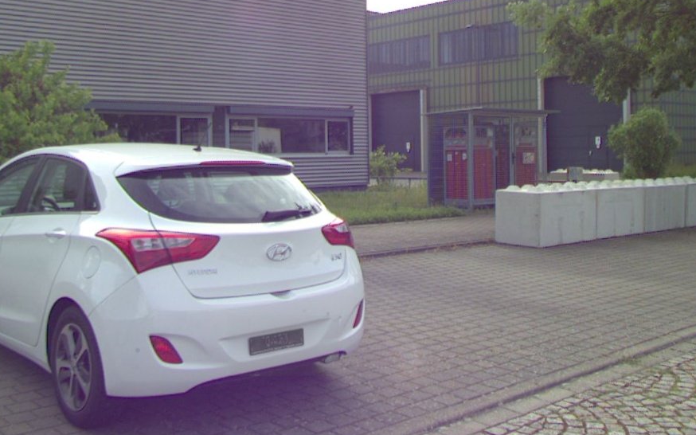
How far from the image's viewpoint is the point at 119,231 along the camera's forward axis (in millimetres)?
4005

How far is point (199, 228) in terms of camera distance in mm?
4029

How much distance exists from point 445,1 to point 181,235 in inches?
1802

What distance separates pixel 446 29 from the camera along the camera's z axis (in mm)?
47709

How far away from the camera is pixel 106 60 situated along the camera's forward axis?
60.9ft

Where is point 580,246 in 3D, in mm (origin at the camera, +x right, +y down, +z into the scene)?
(3339, 381, 11822)

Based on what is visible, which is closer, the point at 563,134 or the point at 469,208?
the point at 469,208

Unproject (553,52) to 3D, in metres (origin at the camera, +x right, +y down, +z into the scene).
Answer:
(4.32, -3.38, 16.89)

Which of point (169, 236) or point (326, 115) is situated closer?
point (169, 236)

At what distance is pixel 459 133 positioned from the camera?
18.3m

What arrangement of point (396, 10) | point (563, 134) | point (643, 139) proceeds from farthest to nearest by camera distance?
point (396, 10), point (563, 134), point (643, 139)

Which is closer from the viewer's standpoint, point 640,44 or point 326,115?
point 640,44

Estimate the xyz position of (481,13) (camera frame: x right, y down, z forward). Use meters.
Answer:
(7.71, -11.39, 45.70)

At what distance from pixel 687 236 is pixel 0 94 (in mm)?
10969

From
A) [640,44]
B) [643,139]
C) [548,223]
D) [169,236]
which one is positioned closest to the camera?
[169,236]

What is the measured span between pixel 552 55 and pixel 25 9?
11.6 m

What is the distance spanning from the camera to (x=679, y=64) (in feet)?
49.8

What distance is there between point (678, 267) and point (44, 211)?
780cm

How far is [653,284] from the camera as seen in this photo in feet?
28.6

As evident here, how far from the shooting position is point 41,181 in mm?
4925

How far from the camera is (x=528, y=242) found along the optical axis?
12.2m

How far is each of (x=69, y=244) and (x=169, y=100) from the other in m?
16.0

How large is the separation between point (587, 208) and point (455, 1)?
1434 inches
